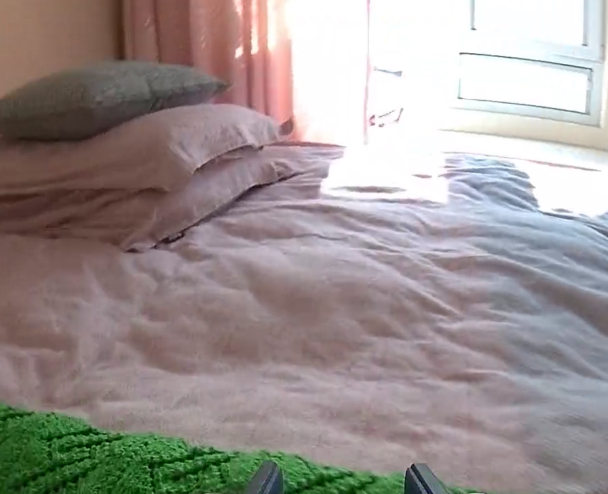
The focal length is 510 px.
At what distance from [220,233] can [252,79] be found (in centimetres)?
120.9

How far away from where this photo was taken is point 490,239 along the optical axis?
68.0cm

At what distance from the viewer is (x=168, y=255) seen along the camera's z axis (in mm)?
687

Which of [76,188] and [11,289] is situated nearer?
[11,289]

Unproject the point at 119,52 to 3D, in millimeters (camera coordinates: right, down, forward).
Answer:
(-802, -879, 2038)

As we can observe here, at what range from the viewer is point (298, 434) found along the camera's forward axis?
0.308 metres

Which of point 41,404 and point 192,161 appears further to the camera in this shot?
point 192,161

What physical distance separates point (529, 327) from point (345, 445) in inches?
9.26

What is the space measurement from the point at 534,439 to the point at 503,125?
2412 millimetres

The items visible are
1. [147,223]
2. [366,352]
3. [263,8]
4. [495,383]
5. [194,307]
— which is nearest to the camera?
[495,383]

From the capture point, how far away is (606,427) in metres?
0.273

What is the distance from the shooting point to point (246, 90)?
184.4 centimetres

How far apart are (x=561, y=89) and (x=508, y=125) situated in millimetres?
346

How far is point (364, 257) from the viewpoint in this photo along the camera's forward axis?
1.998 feet

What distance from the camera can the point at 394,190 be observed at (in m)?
0.941

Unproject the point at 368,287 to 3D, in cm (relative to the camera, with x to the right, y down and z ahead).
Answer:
(6.6, 4.2, 52.2)

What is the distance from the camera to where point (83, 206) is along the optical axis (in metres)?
0.794

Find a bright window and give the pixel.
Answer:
(529, 18)
